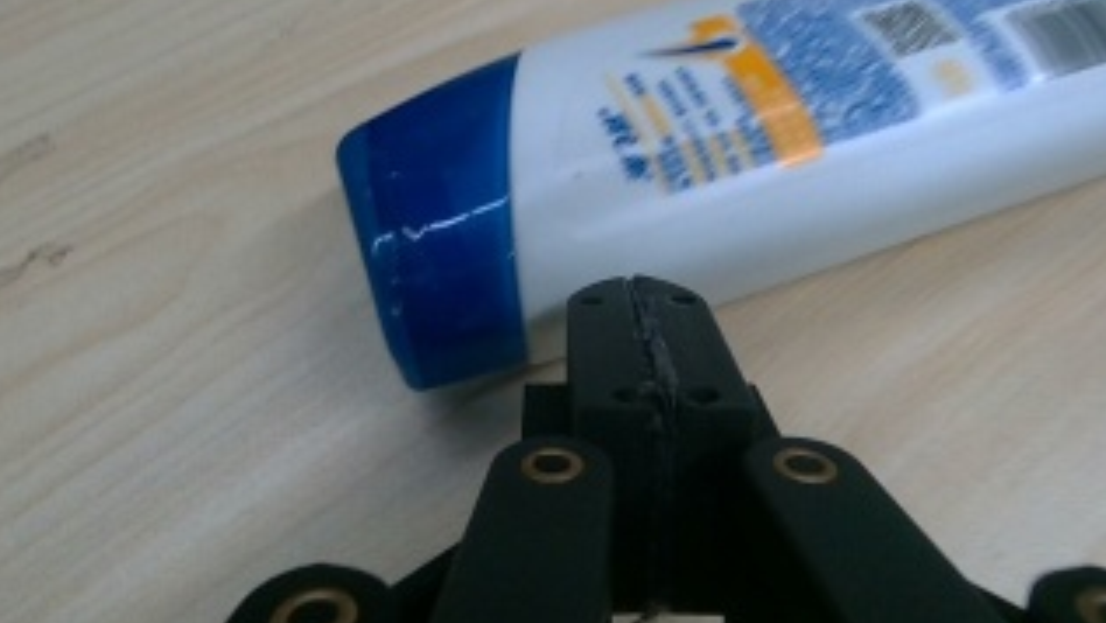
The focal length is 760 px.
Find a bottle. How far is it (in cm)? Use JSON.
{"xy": [852, 96], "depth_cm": 12.2}
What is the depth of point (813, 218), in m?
0.124
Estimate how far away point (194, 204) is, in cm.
15.2
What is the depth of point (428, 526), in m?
0.127
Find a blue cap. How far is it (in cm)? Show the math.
Pixel: (439, 225)
Edges: (426, 91), (433, 385)
Apparent size = √((433 − 426)² + (385 − 91)²) = 294 px
Actual size ≈ 4.8 cm
Distance from the camera = focal length × actual size ÷ apparent size = 760 × 4.8 ÷ 294 = 12.4 cm
